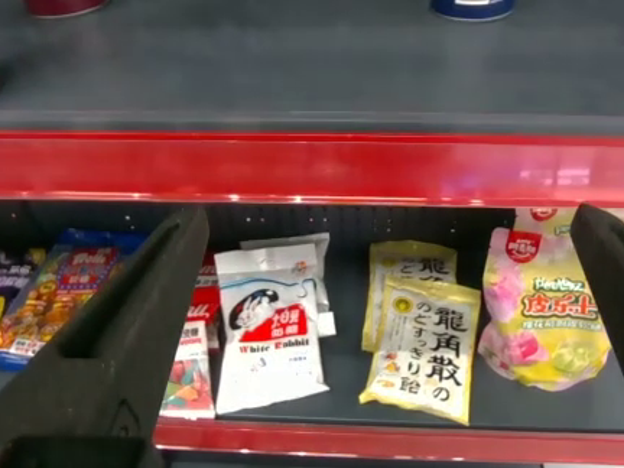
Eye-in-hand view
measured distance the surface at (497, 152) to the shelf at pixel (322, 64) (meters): 0.134
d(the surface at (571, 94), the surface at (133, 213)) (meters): 0.669
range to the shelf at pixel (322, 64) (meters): 0.316
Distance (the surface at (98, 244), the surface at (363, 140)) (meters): 0.634
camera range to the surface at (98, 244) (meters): 0.771
